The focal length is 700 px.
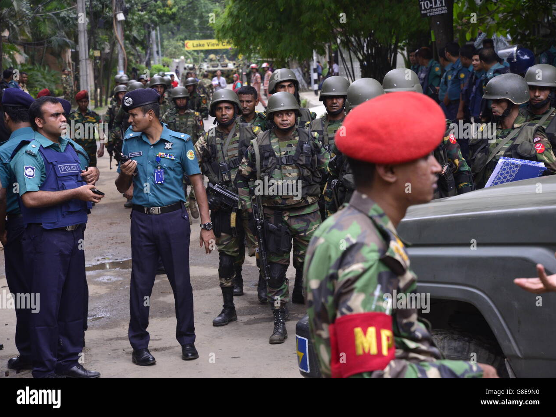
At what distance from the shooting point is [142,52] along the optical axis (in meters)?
51.9

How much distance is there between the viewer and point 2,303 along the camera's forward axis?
24.2ft

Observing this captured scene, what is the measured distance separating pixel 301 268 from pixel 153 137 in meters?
1.86

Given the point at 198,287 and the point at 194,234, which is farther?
the point at 194,234

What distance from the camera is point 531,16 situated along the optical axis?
955 centimetres

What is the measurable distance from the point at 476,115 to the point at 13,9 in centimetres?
2165

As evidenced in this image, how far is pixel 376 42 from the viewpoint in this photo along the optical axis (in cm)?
1413

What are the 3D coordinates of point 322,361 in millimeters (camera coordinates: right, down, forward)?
(132, 451, 2062)

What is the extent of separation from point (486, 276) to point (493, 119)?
352 cm

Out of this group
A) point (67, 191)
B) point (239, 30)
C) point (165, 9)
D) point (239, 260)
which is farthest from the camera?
point (165, 9)

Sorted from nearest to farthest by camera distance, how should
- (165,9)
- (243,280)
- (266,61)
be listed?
(243,280) < (266,61) < (165,9)

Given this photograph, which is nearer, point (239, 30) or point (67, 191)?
point (67, 191)

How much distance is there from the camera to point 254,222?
6.42 meters

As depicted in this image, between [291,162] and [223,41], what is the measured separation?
10.0 meters

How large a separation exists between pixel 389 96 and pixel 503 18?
334 inches

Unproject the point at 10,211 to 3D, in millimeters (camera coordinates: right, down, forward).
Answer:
(-2053, 23, 5375)

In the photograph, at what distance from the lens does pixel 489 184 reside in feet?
16.2

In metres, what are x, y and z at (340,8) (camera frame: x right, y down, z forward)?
(1.09, -3.47, 12.17)

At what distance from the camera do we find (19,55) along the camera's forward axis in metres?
33.4

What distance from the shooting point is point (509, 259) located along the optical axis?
298cm

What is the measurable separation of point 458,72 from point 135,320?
6.99 meters

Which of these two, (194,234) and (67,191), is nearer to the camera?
(67,191)

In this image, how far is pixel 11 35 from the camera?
28.0 meters
